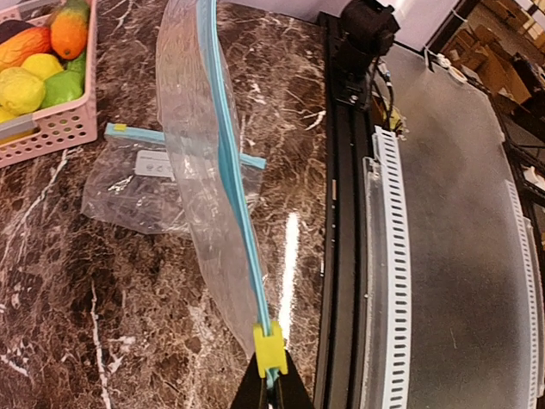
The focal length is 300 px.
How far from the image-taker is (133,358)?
0.235 meters

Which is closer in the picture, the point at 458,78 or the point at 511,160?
the point at 511,160

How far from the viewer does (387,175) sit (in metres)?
0.408

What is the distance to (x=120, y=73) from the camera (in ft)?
1.193

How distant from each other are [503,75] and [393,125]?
294.3 cm

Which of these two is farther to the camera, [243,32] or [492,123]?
[492,123]

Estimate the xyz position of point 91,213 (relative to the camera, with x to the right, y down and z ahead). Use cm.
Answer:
(-19.5, 1.0, 27.8)

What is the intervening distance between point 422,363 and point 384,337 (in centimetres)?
7.4

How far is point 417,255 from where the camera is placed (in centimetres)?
36.5

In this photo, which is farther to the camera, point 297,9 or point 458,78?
point 458,78

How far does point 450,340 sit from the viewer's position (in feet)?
1.074

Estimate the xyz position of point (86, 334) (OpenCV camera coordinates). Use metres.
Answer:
(-0.181, 0.127, 0.230)

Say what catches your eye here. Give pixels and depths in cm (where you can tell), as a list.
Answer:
- clear zip-top bag (126,200)
- tabletop (100,325): 23.8 cm
- white label (156,164): 28.9 cm

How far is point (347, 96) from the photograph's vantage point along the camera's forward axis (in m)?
0.444

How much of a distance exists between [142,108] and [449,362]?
0.535 meters

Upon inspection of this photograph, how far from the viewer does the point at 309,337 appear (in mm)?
289

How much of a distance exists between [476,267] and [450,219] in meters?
0.091

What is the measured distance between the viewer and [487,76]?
2.300 m
